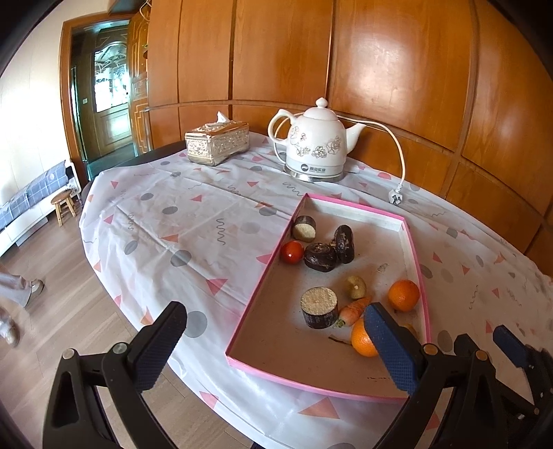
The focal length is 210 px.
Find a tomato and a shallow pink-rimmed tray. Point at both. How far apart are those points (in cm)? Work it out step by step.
Tomato: pixel (291, 251), depth ≈ 25.5 cm
Shallow pink-rimmed tray: pixel (411, 248), depth ≈ 26.5 cm
Gap across the image ≈ 18.1 cm
Depth gap = 26.5 - 25.5 = 1.0 cm
Total distance = sqrt(gap across the image^2 + depth gap^2) = sqrt(18.1^2 + 1.0^2) = 18.1 cm
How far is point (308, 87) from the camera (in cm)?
49.5
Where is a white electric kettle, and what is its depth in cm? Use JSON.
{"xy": [316, 144], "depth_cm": 42.1}
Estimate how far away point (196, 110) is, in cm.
76.9
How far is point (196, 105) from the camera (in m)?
0.754
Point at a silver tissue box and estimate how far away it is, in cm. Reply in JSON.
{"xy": [216, 142], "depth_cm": 50.7}
